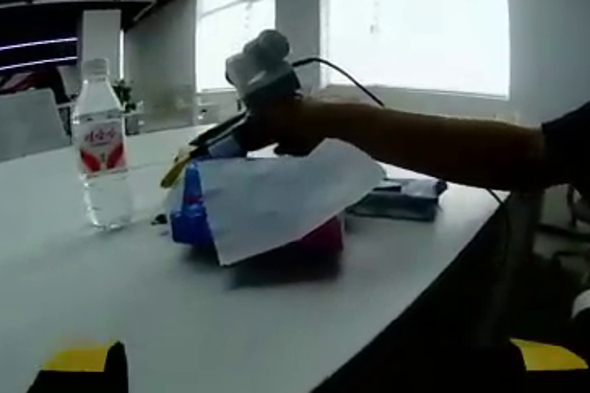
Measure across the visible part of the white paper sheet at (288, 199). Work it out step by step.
Real size ≈ 12.9 cm
Opposite edges: (207, 214), (378, 183)
Size in pixels = √((378 - 207)² + (214 - 183)²) = 174 px
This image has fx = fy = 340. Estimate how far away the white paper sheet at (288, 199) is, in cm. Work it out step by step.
Depth = focal length × real size / size in pixels = 340 × 12.9 / 174 = 25.2 cm
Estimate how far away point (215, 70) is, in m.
4.44
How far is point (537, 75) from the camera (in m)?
1.94
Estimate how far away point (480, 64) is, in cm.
226.2
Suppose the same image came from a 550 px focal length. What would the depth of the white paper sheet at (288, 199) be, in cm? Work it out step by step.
Depth = focal length × real size / size in pixels = 550 × 12.9 / 174 = 40.8 cm
